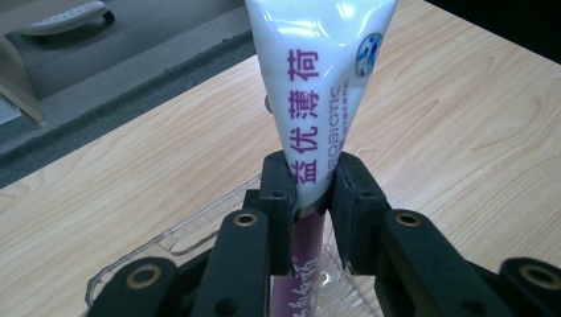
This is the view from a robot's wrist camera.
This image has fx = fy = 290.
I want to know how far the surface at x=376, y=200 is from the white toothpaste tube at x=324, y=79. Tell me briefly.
About 1.4 inches apart.
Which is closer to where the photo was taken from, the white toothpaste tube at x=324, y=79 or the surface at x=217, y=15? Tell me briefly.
The closer one is the white toothpaste tube at x=324, y=79.
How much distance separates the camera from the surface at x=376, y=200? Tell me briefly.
Around 3.0 inches.
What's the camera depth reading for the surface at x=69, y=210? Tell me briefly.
9.8 inches from the camera.
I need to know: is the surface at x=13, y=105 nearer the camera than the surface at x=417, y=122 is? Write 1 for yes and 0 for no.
0
